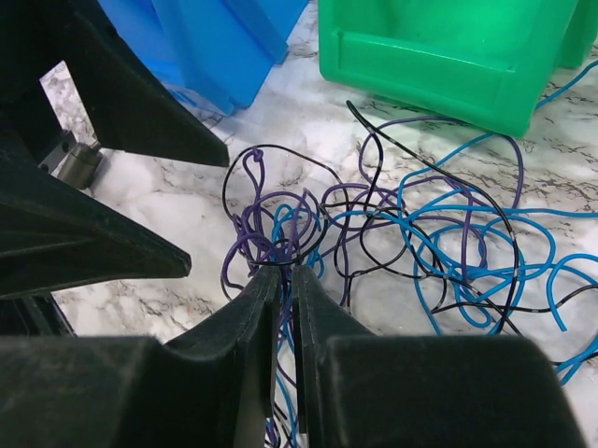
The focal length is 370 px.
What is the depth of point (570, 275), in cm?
15.8
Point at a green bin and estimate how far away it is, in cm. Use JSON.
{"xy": [472, 61], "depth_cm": 15.9}
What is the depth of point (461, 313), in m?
0.174
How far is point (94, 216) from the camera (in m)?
0.132
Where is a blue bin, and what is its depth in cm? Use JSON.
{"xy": [212, 50], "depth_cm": 23.9}
